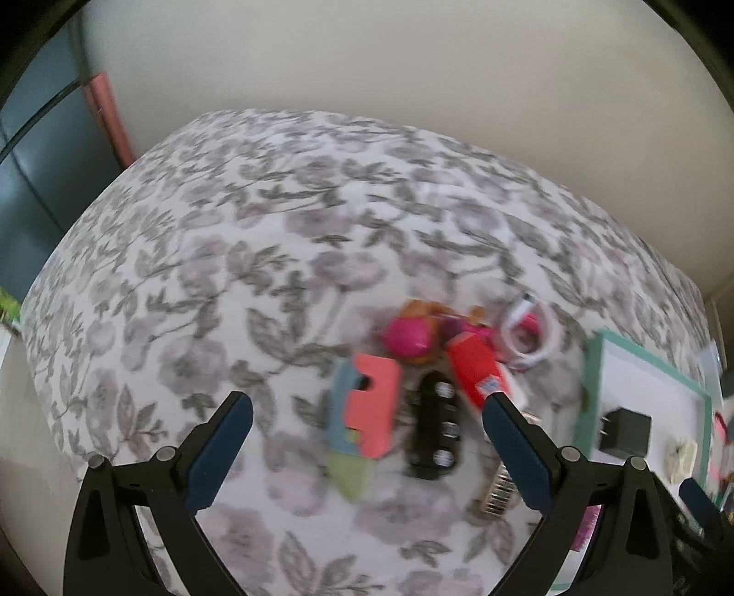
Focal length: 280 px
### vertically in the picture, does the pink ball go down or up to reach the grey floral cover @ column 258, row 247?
Up

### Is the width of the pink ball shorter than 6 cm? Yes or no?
Yes

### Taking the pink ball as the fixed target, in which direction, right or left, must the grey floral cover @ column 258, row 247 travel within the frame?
Right

